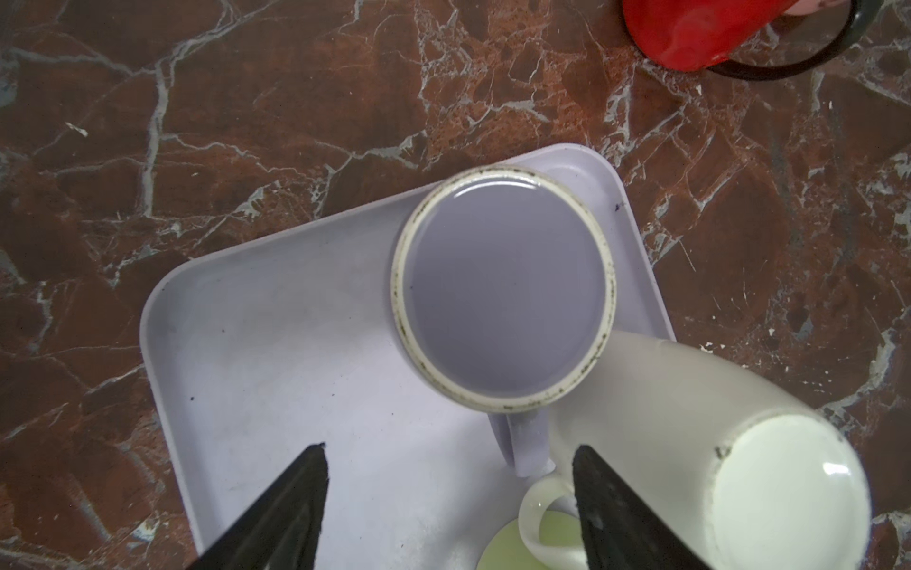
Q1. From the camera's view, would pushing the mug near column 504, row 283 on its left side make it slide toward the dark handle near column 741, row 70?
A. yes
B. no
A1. A

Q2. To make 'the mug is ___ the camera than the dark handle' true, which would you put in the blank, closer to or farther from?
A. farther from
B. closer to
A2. B

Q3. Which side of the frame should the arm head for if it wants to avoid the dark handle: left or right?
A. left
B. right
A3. A

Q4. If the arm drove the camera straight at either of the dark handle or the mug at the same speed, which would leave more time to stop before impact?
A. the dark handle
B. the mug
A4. A

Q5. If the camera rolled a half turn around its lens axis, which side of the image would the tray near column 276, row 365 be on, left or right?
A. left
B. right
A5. B

